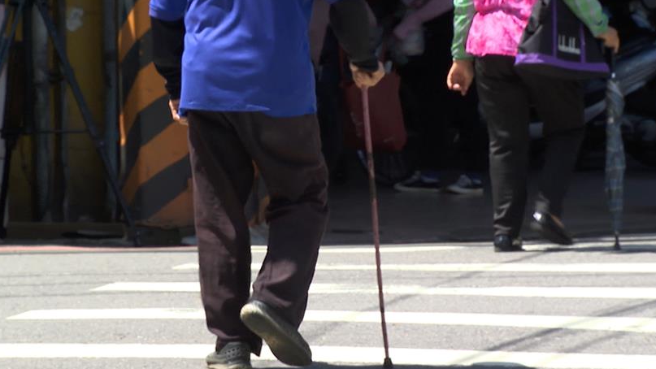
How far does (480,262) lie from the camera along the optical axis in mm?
16977

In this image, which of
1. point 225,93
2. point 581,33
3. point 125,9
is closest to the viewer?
point 225,93

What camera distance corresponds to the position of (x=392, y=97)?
2519 cm

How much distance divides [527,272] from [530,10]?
180cm

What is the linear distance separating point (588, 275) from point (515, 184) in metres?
1.88

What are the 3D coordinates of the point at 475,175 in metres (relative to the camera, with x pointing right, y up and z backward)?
(1.30, 0.07, -27.83)

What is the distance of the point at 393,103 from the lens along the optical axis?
25186 mm

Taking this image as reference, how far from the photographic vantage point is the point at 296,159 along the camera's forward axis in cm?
1131

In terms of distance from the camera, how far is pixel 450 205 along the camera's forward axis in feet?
79.6

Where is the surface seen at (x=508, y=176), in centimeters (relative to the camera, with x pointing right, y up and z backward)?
(99, 4, -1749)

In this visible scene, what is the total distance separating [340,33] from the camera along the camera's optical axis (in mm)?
11197

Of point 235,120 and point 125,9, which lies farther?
point 125,9

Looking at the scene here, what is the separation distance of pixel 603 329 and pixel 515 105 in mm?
4748

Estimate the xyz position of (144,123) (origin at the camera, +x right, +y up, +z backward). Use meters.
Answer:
(-1.18, 0.39, -20.42)

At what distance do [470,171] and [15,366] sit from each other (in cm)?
1698

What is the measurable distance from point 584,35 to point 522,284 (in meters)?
2.37

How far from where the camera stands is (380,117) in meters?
25.0

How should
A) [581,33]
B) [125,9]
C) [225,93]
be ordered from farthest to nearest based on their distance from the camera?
[125,9] → [581,33] → [225,93]

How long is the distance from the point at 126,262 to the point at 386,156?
9588mm

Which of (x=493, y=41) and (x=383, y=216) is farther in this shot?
(x=383, y=216)

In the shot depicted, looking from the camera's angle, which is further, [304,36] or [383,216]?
[383,216]

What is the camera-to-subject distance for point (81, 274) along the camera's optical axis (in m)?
16.9

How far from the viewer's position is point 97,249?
19.4 meters
